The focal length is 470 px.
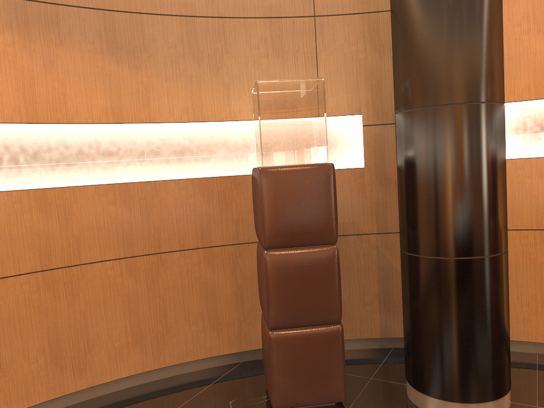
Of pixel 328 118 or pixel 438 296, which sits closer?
pixel 438 296

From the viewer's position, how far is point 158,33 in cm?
328

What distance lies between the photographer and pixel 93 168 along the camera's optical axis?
312 centimetres

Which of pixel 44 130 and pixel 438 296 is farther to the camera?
pixel 44 130

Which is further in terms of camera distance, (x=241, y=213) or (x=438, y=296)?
(x=241, y=213)

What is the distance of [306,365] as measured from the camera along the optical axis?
9.26 feet

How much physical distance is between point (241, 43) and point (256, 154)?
3.12 ft

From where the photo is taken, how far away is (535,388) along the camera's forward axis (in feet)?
9.79

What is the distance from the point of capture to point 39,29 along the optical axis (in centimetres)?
291

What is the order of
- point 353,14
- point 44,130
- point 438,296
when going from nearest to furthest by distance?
point 438,296, point 44,130, point 353,14

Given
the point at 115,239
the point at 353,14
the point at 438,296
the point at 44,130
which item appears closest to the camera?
the point at 438,296

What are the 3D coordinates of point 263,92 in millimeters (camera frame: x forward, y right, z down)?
(2727, -51, -647)

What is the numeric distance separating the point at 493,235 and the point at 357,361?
1501 millimetres

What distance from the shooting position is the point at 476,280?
259 cm

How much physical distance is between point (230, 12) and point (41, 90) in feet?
4.66

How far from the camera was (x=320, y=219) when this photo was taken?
9.10ft

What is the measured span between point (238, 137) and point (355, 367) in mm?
1896

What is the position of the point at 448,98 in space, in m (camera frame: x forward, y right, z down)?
(2.53, 0.95, -0.57)

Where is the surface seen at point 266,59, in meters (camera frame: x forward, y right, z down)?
(3.51, -0.04, -1.07)

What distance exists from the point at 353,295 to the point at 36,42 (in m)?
2.81

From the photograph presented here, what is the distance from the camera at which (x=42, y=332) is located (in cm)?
296

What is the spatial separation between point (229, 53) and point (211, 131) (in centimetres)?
58

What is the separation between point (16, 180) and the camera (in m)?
2.86
